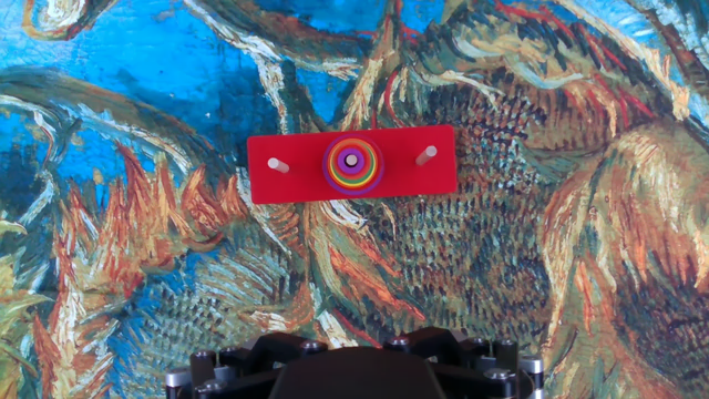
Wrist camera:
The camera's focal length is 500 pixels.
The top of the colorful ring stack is 71 mm above the tabletop.
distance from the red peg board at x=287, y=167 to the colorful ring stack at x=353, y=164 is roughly 78 mm
